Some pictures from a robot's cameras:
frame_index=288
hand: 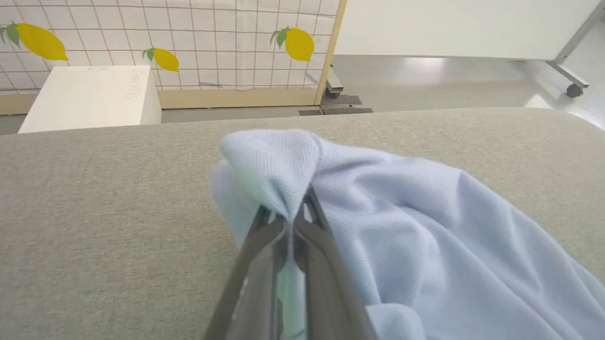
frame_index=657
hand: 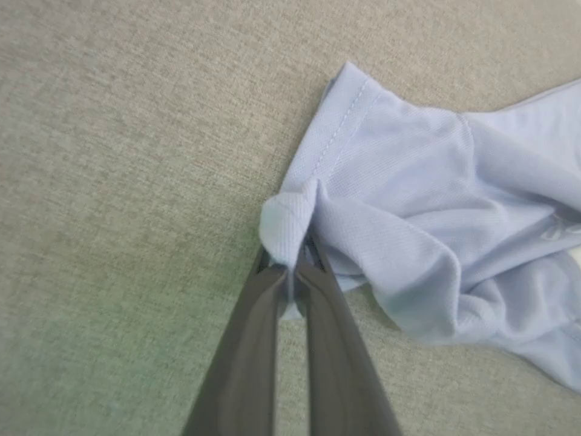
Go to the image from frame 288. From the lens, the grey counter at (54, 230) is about 17cm away.
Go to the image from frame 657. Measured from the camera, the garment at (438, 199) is 14cm away.
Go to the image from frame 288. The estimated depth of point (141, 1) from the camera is 57cm.
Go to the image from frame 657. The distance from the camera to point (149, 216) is 10cm.
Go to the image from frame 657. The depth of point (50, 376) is 9cm.
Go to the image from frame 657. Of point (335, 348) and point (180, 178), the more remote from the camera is point (180, 178).
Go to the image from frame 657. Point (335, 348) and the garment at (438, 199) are 11cm apart.
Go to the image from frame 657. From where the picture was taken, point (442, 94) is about 16cm away.
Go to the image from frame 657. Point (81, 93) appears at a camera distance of 10cm.
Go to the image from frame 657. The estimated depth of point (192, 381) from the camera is 11cm.
